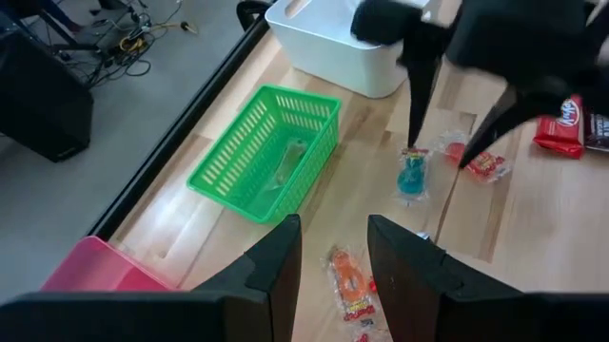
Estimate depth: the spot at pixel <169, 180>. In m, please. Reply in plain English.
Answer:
The spot at pixel <169, 180> has a depth from the camera of 0.411 meters.
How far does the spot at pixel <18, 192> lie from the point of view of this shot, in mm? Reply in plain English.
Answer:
The spot at pixel <18, 192> sits 1956 millimeters from the camera.
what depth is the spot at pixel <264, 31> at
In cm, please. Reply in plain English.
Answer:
The z-distance from the camera to the spot at pixel <264, 31> is 52.8 centimeters.
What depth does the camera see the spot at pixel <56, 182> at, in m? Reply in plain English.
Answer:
The camera is separated from the spot at pixel <56, 182> by 1.896 meters.
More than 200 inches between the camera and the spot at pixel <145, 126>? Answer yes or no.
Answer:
No
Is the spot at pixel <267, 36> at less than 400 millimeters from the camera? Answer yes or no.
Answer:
No
